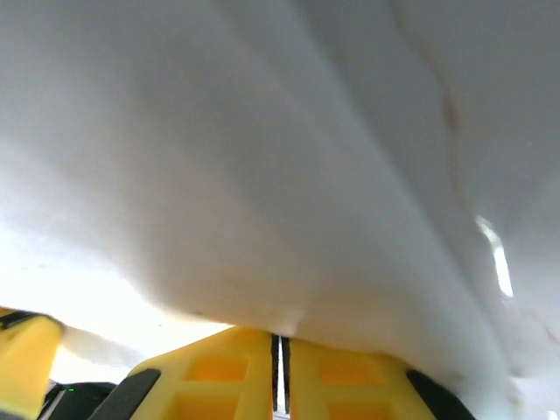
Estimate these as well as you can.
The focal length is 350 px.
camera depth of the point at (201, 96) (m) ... 0.058
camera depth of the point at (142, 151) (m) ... 0.067
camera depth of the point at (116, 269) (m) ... 0.099
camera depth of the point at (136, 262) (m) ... 0.093
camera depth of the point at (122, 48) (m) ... 0.054
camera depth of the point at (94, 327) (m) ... 0.141
